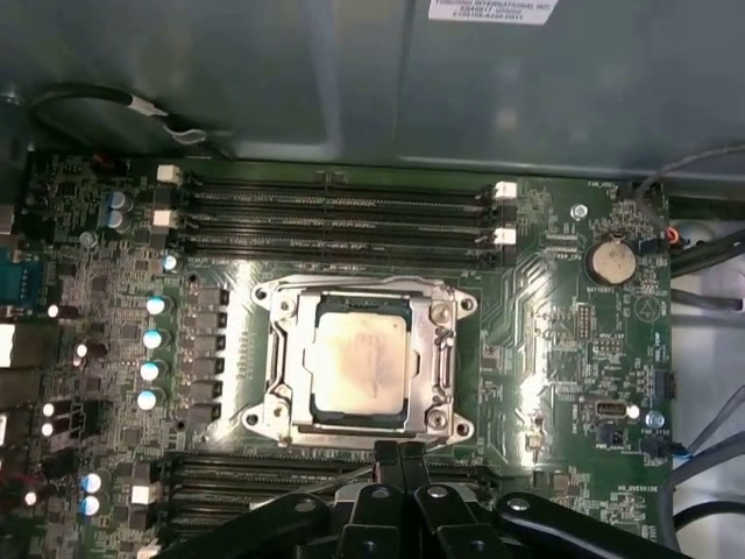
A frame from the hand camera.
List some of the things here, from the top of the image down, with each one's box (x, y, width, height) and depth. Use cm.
- black cable: [29, 83, 203, 75]; 19.5 cm
- black cable: [634, 143, 111, 88]; 20.3 cm
- green motherboard: [19, 156, 655, 403]; 20.9 cm
- black RAM slot: [189, 179, 302, 26]; 21.4 cm
- cylindrical capacitor: [108, 191, 26, 21]; 20.6 cm
- cylindrical capacitor: [106, 210, 26, 23]; 20.4 cm
- black cable: [670, 242, 75, 36]; 22.5 cm
- cylindrical capacitor: [162, 255, 20, 18]; 20.3 cm
- black cable: [670, 289, 74, 23]; 22.5 cm
- cylindrical capacitor: [146, 295, 27, 22]; 20.1 cm
- cylindrical capacitor: [48, 304, 32, 15]; 19.7 cm
- cylindrical capacitor: [142, 330, 28, 19]; 19.9 cm
- cylindrical capacitor: [76, 340, 31, 19]; 19.8 cm
- cylindrical capacitor: [140, 360, 28, 22]; 19.8 cm
- cylindrical capacitor: [137, 388, 28, 23]; 19.7 cm
- cylindrical capacitor: [42, 399, 30, 19]; 19.4 cm
- cylindrical capacitor: [41, 416, 31, 21]; 19.5 cm
- black cable: [657, 432, 88, 120]; 16.7 cm
- black cable: [674, 501, 71, 30]; 20.8 cm

